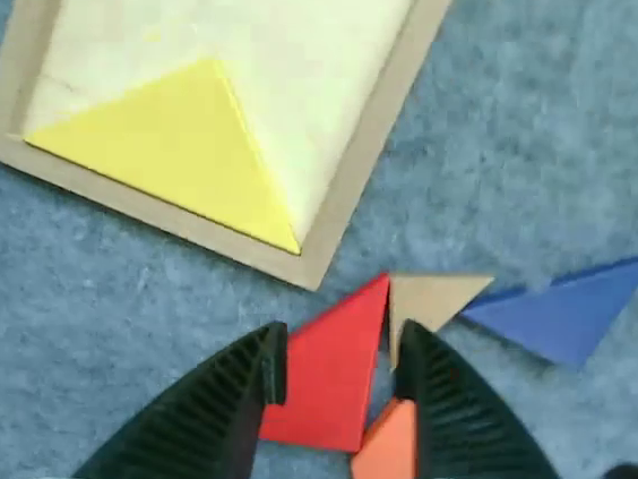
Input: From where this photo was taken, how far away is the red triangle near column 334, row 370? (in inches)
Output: It's about 6.9 in away.
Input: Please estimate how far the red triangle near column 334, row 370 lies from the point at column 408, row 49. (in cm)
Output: It's about 10.7 cm.
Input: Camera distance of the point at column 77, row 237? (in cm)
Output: The depth is 17.7 cm.
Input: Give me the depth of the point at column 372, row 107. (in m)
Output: Its depth is about 0.158 m.
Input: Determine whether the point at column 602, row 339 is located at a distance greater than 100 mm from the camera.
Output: Yes
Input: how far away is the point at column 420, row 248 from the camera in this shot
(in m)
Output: Depth: 0.175 m.
